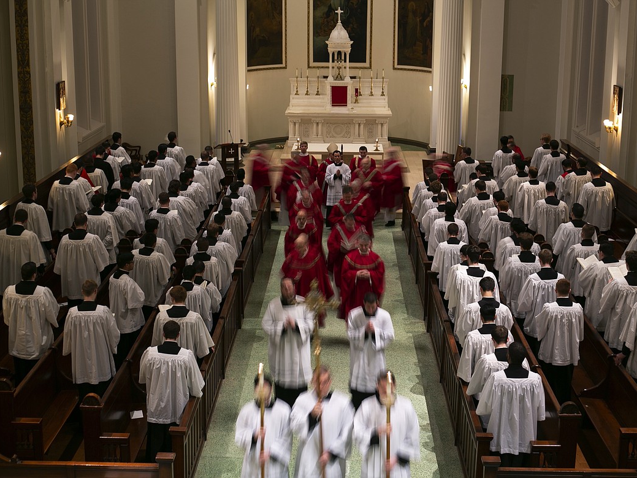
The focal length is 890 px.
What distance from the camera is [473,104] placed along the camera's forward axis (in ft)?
77.4

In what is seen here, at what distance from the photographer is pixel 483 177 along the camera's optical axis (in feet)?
57.6

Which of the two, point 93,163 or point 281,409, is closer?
point 281,409

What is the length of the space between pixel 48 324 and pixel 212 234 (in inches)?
121

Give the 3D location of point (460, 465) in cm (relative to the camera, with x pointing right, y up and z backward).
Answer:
(156, -249, -976)

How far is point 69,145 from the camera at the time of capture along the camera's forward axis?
782 inches

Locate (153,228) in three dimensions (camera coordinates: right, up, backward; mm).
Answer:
(-2426, 153, -13095)

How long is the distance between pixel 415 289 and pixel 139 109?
11.6 metres

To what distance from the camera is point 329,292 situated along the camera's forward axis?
1281 centimetres

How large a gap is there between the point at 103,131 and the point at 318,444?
16873mm

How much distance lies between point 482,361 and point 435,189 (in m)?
7.29

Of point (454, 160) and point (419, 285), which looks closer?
point (419, 285)

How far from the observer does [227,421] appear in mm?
10762

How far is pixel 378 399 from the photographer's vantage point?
25.8ft

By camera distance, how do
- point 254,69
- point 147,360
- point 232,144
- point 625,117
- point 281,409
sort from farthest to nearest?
point 254,69, point 232,144, point 625,117, point 147,360, point 281,409

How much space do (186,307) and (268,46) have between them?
20.5 meters

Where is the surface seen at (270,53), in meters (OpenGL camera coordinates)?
(-1.61, 6.24, -29.97)

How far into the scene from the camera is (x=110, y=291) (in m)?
11.6

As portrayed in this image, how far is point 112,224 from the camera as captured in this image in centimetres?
1450

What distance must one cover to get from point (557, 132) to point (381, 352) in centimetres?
1462

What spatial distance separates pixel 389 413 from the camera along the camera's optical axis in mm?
7311

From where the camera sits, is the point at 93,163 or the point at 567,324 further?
the point at 93,163

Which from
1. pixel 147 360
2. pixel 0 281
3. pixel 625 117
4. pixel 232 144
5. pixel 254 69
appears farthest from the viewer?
pixel 254 69
